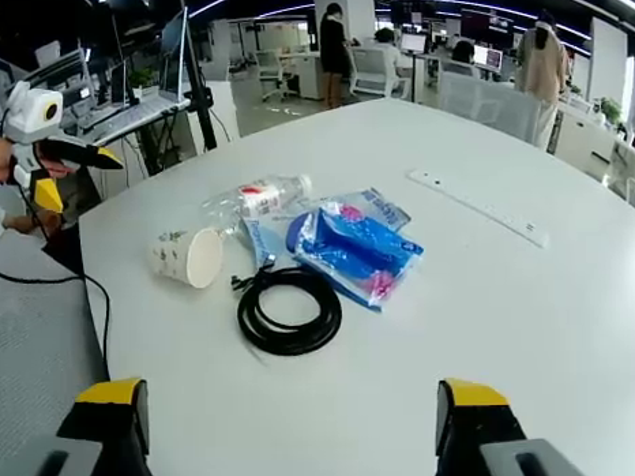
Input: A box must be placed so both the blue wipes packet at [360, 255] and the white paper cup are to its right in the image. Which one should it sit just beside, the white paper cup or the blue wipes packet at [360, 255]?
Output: the white paper cup
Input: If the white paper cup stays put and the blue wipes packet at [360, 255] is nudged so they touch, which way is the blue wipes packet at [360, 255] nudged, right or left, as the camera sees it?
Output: left
